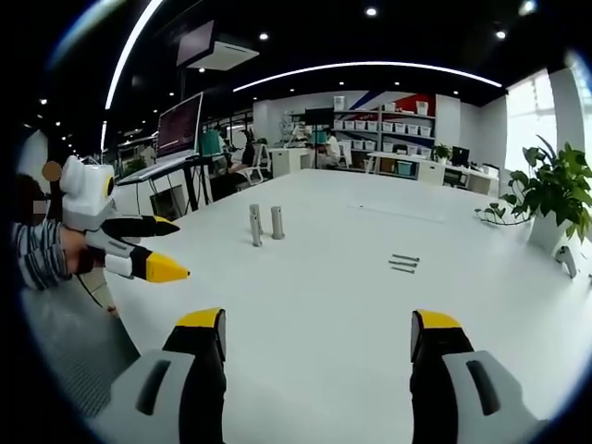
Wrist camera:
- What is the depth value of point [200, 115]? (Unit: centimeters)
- 54 cm
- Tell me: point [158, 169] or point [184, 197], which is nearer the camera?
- point [158, 169]
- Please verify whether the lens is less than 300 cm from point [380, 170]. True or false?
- false
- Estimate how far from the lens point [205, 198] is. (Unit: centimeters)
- 181 cm
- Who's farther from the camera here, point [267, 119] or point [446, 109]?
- point [267, 119]
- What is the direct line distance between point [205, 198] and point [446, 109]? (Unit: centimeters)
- 564 cm
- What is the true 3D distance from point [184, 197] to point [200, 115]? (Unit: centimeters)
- 164 cm
